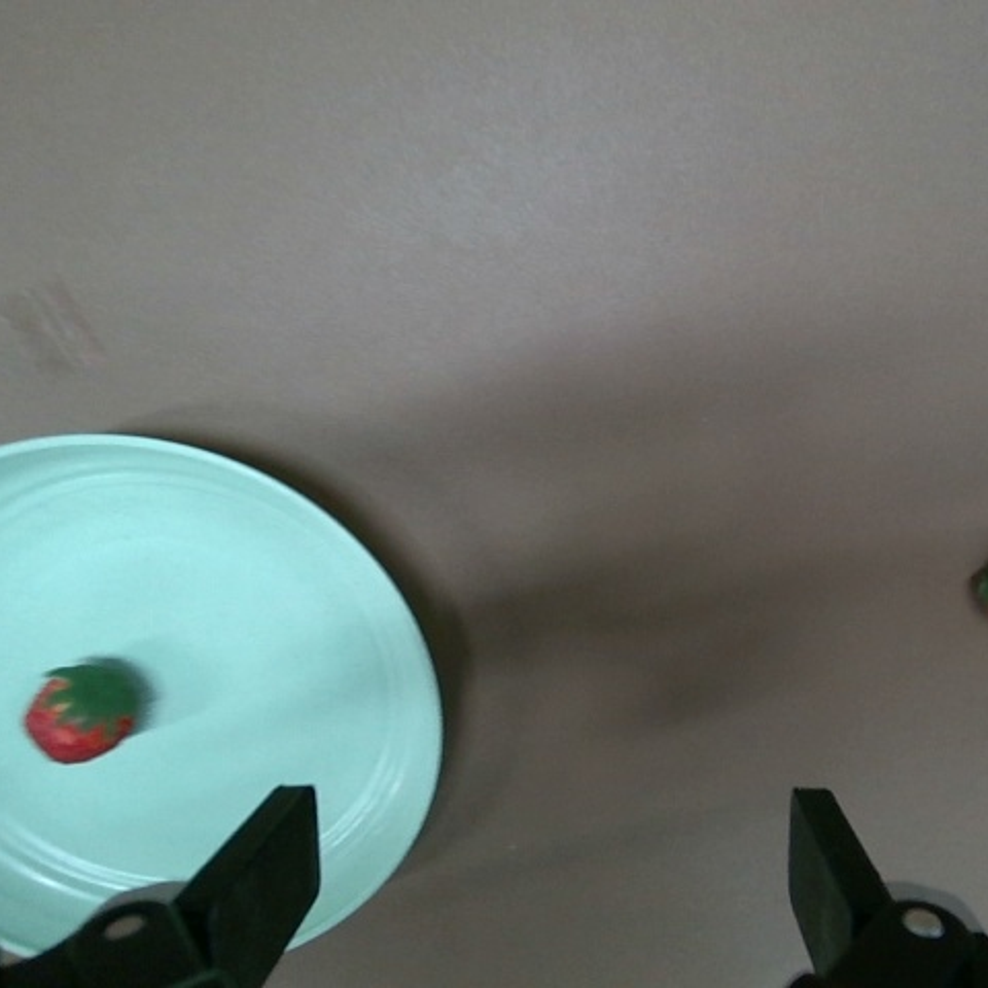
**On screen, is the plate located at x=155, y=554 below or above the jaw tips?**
Above

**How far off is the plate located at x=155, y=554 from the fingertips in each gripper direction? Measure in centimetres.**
Left 14.3cm, up 3.5cm, forward 10.8cm

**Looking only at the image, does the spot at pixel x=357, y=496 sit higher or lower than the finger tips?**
Higher

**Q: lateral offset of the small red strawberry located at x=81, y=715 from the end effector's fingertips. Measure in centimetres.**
Left 16.0cm

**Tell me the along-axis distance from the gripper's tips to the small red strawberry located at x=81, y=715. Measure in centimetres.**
9.0cm

